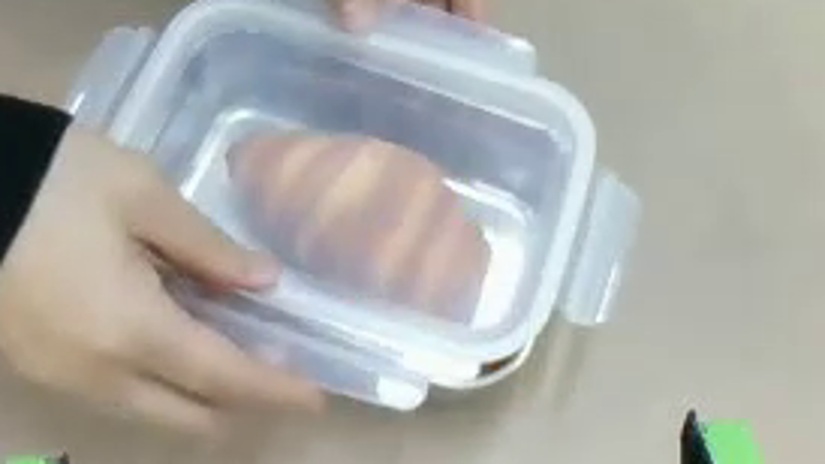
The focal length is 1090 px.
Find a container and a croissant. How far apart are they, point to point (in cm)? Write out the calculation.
Container: at (245, 67), depth ~ 48.5 cm
Croissant: at (359, 212), depth ~ 43.5 cm
Offset across the image ~ 8.0 cm
Depth offset = 48.5 - 43.5 = 5.0 cm
Distance = sqrt(offset across the image**2 + depth offset**2) = sqrt(8.0**2 + 5.0**2) = 9.4 cm
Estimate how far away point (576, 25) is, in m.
0.568
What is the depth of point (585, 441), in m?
0.456
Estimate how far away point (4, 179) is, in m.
0.346
